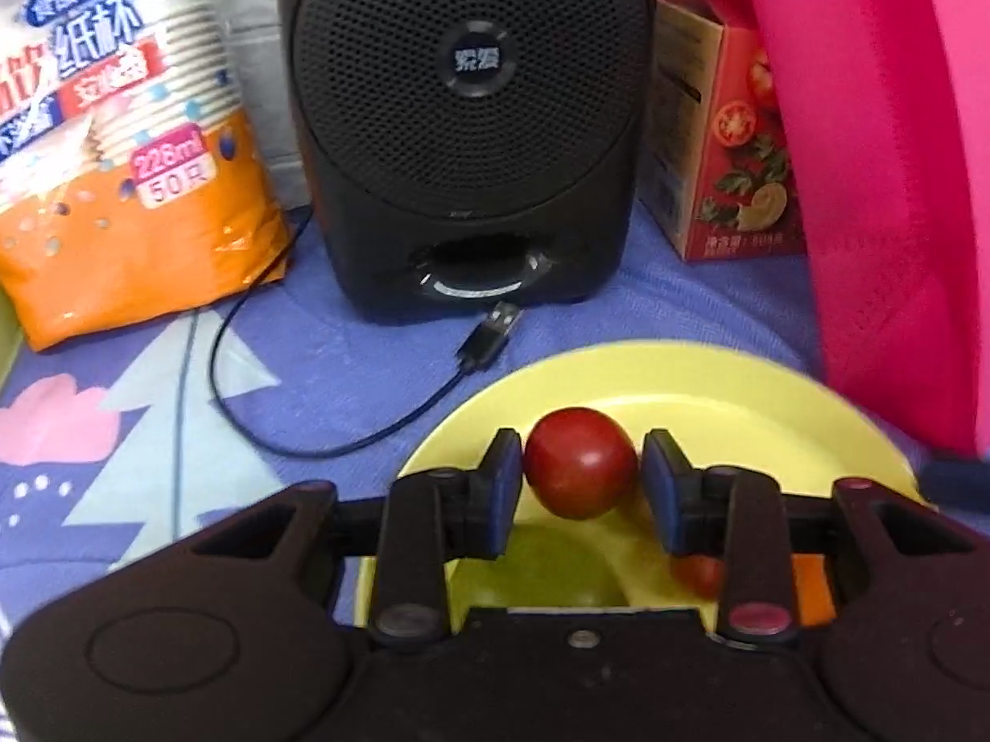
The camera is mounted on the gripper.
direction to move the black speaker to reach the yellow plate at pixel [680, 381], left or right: right
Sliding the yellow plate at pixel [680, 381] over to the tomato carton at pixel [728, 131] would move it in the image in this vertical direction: up.
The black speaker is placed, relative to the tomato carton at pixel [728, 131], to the left in this shot.
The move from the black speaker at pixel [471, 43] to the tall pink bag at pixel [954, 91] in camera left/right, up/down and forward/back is 5.5 inches to the right, 0.8 inches down and 1.3 inches back.
